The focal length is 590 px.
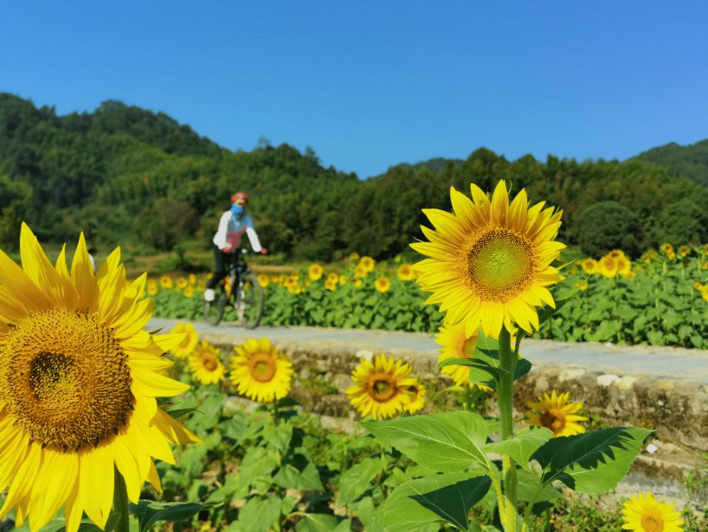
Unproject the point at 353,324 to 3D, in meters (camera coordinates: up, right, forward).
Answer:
(-0.84, 0.00, 8.52)

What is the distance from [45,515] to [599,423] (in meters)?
3.17

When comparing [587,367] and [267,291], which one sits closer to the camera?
[587,367]

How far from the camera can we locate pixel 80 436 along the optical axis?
39.6 inches

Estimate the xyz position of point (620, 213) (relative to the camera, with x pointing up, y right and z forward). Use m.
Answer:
(2.23, 11.37, 25.09)

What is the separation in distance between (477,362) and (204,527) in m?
2.60

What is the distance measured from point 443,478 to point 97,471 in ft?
2.53

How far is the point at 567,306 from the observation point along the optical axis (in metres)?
6.47

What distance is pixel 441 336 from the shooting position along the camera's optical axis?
2.21m

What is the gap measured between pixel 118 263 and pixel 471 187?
2.47 ft

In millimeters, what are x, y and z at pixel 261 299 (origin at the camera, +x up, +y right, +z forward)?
(-492, -1359, 8687)

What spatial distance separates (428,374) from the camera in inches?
174

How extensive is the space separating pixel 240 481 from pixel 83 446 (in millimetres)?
1757

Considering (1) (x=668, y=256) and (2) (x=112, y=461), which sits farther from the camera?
(1) (x=668, y=256)

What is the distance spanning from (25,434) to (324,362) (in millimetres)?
4216

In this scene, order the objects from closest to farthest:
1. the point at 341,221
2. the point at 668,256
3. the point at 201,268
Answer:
the point at 668,256
the point at 201,268
the point at 341,221

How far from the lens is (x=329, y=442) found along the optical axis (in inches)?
159

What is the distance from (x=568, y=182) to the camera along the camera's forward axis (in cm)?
3960

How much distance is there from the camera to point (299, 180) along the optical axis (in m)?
75.1

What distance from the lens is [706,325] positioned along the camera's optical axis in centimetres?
539

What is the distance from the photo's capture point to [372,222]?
4438 centimetres

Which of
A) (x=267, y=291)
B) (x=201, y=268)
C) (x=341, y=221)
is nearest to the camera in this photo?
(x=267, y=291)
